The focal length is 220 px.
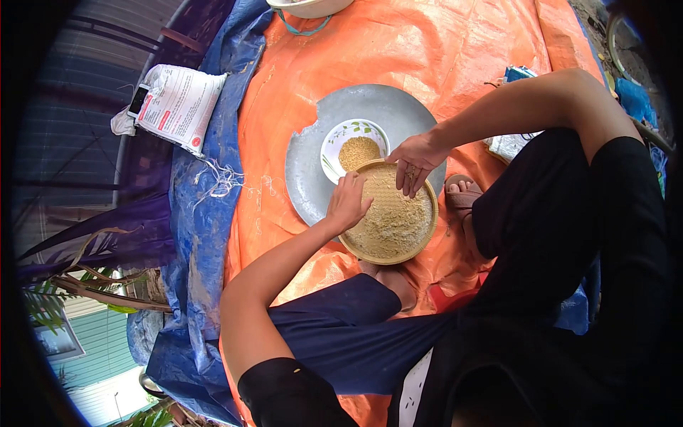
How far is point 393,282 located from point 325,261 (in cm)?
22.6

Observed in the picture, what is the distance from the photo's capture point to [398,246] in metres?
0.56

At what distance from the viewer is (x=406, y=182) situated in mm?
433

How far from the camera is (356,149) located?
65.1 centimetres

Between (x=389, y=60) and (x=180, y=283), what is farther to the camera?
(x=180, y=283)

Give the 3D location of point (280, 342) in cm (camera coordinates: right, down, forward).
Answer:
(-7.9, 15.6, 20.7)

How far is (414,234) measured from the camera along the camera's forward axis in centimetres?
55.3

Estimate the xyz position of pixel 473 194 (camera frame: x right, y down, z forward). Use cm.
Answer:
(34.0, -3.2, 52.8)

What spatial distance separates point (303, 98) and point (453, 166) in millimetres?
549

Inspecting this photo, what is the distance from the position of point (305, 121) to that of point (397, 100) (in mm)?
318

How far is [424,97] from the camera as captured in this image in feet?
1.93

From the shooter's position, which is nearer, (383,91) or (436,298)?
(436,298)

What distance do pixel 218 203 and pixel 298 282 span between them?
1.529 feet

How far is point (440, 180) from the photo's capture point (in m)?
0.54

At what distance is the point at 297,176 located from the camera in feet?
2.29

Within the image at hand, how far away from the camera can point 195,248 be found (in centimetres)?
74.0

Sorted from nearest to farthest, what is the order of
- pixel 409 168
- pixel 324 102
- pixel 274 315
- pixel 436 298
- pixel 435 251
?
pixel 274 315 < pixel 409 168 < pixel 436 298 < pixel 435 251 < pixel 324 102

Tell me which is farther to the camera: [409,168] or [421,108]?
[421,108]

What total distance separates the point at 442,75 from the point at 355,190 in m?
0.49

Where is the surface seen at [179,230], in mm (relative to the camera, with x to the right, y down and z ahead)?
(-858, 122, 854)

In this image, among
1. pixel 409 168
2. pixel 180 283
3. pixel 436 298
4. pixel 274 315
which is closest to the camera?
pixel 274 315

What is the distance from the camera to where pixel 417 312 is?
0.61 metres

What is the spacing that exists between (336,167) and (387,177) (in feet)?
0.55
